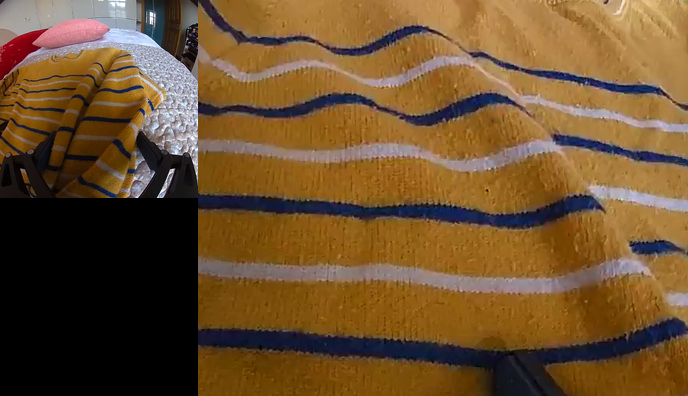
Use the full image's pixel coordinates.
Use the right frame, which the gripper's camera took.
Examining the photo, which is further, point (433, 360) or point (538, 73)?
point (538, 73)

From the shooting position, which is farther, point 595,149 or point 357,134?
point 595,149

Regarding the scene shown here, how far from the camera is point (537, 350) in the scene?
0.115 m

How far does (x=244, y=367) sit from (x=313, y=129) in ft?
0.257

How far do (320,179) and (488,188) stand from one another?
50 millimetres

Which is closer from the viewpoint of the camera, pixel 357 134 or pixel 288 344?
pixel 288 344

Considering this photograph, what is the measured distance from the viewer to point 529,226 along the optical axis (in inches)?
5.38

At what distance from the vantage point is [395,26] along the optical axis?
0.187 meters

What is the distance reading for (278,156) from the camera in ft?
0.440

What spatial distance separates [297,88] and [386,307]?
0.084 m

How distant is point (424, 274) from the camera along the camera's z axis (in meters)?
0.122

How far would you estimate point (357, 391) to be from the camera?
0.319 feet

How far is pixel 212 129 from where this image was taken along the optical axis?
135 millimetres

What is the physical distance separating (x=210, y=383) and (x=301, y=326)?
2.6 centimetres

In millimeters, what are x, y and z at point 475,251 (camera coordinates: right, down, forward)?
(9, 15, 129)

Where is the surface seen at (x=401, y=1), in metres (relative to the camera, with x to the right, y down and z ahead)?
(-0.015, -0.091, 0.205)

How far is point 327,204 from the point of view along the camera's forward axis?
5.02 inches
